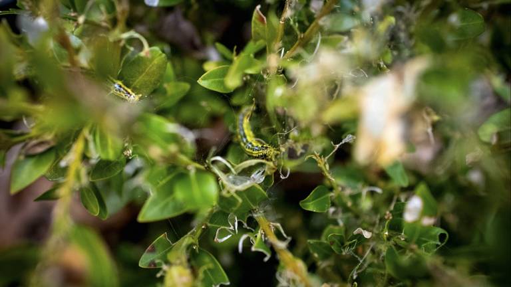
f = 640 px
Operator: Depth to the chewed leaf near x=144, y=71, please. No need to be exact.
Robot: About 237 millimetres from the camera.
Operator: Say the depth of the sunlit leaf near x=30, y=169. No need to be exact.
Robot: 209 millimetres.
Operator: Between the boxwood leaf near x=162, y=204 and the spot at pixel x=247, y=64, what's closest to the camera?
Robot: The boxwood leaf near x=162, y=204 is nearer the lens.
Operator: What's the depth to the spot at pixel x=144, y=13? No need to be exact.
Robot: Depth: 321 millimetres.
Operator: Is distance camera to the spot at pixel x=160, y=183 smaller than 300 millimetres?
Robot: yep
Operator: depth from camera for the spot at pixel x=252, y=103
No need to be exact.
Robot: I'd say 257 millimetres.
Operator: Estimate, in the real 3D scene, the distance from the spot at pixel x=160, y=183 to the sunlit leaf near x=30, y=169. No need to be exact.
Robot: Looks like 47 millimetres.
